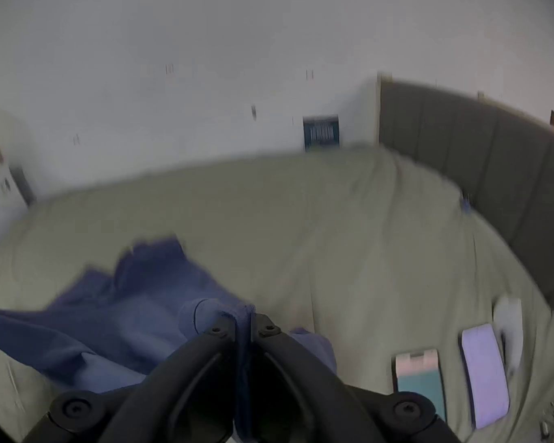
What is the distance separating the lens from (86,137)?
0.890m

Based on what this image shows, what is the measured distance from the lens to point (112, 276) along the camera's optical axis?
391 millimetres

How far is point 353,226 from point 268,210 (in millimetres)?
211

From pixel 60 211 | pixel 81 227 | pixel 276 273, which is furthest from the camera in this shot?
pixel 60 211

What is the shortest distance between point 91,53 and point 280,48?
0.917m

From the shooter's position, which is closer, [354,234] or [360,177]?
[354,234]

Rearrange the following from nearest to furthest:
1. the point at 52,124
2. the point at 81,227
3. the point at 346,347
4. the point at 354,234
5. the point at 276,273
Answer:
the point at 346,347
the point at 276,273
the point at 354,234
the point at 81,227
the point at 52,124

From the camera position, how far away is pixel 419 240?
439 millimetres

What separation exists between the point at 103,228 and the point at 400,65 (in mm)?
1432

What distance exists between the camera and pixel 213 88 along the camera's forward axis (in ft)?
2.932

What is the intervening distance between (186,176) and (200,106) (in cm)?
37.3

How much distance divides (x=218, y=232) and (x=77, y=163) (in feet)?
3.777

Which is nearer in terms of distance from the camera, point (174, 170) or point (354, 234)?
point (354, 234)

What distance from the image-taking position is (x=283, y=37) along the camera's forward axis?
2.620 ft

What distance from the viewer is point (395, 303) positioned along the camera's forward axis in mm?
340

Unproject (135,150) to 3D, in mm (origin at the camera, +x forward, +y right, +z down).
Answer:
(988, -711, -368)

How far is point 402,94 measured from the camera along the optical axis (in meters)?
0.728

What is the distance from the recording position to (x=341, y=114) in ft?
3.361

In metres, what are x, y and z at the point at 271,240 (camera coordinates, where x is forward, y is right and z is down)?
(0.484, -0.012, 0.041)

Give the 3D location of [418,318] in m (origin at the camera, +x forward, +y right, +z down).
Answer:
(0.311, 0.234, 0.153)

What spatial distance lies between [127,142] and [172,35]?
58.1 cm

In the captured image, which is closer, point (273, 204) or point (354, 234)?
point (354, 234)

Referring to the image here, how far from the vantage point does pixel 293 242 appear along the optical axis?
18.66 inches
